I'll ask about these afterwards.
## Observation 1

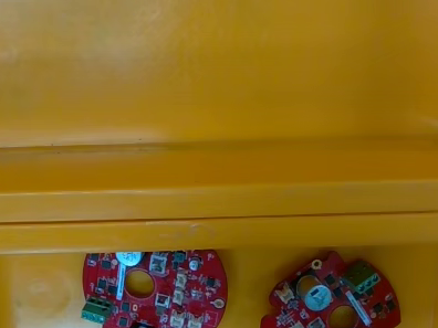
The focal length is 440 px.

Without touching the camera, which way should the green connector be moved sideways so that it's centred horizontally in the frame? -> right
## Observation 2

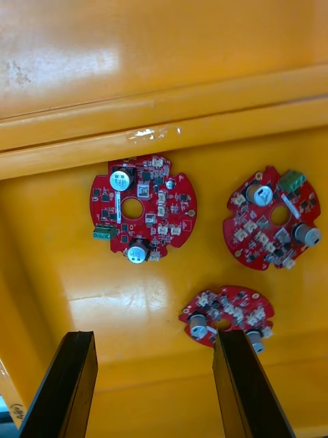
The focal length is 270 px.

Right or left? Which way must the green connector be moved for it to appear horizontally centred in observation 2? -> left
